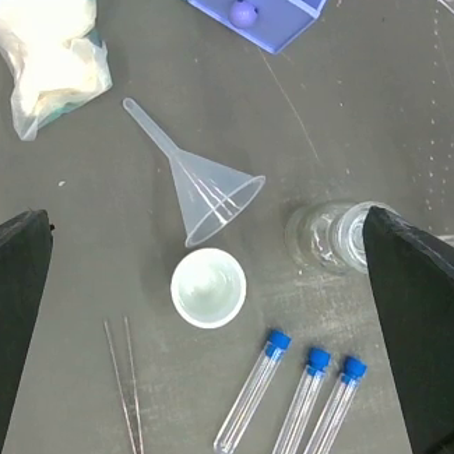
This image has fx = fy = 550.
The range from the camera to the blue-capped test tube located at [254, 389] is 35.4 centimeters.
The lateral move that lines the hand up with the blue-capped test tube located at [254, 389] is 3.4 centimeters right.
